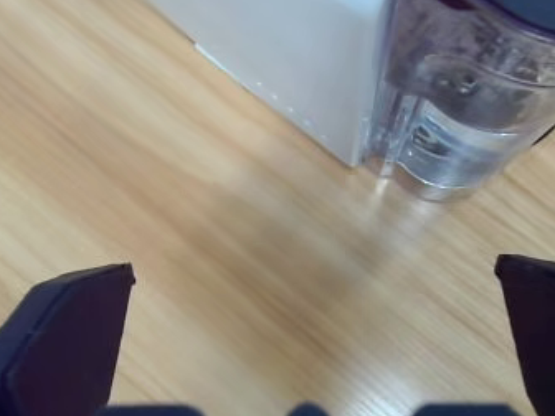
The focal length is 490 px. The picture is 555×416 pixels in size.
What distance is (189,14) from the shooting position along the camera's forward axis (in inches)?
11.43

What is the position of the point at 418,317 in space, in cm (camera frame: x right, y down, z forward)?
(8.2, 6.3, 27.5)

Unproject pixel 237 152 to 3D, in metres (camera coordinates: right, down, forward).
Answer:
(-0.024, -0.033, 0.310)

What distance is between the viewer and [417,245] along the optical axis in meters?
0.28

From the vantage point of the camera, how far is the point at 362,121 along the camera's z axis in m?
0.23

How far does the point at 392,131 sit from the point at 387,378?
0.451 feet

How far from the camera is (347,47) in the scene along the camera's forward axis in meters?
0.19

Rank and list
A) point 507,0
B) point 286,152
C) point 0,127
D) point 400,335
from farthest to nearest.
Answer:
point 0,127, point 286,152, point 400,335, point 507,0

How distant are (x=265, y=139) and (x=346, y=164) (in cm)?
5.2

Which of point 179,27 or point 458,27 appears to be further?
point 179,27

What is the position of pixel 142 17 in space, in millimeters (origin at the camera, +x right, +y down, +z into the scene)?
(-84, -118, 338)

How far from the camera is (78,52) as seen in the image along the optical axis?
0.34 m

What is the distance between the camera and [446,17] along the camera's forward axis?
145 mm

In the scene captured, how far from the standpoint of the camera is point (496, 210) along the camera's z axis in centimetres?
28.5

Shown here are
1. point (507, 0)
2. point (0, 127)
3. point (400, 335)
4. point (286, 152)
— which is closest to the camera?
point (507, 0)

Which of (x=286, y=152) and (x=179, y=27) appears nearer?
(x=286, y=152)

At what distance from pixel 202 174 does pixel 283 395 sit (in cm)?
14.2

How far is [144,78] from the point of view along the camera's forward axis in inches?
12.90

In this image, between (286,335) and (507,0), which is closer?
(507,0)

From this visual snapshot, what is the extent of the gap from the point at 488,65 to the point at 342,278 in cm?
16.0

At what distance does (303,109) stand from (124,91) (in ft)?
0.40

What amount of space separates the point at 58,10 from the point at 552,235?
335 millimetres

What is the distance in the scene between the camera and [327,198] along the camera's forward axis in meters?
0.30
